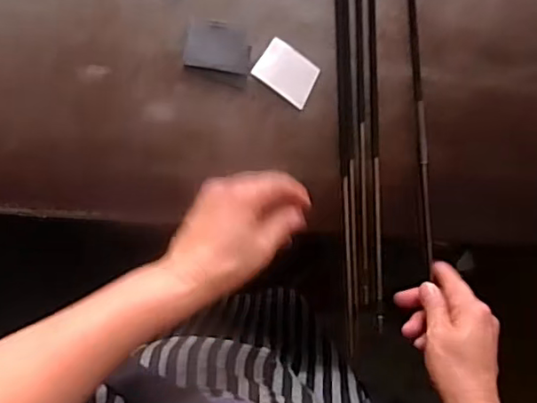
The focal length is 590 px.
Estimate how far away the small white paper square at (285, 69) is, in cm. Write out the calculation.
Edges: (260, 55), (312, 92)
Actual span ≈ 5.6 cm
Span in the image = √((312 - 260)² + (92 - 55)²) = 64 px
Distance from the camera = focal length · actual span / span in the image = 590 · 5.6 / 64 = 51.6 cm
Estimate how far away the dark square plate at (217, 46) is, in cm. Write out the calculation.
Edges: (183, 49), (251, 49)
Actual span ≈ 6.0 cm
Span in the image = 251 - 183 = 68 px
Distance from the camera = focal length · actual span / span in the image = 590 · 6.0 / 68 = 52.1 cm
